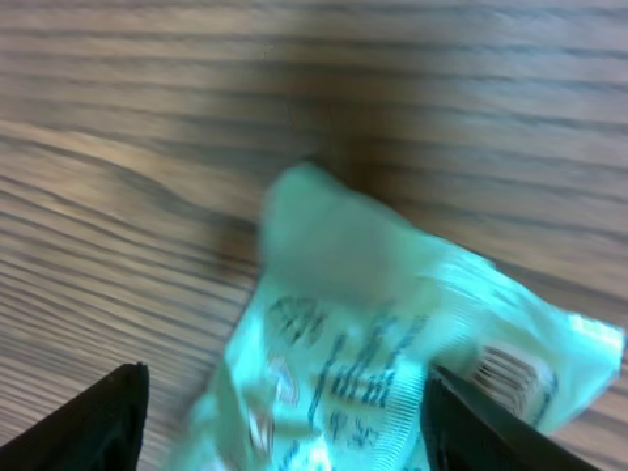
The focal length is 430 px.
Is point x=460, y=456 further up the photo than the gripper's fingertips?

No

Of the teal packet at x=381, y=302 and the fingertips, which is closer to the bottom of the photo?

The fingertips

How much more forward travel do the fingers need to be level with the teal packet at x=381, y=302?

0.6 inches

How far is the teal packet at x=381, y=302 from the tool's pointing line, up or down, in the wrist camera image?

0.5 inches up

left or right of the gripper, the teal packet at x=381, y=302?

Right

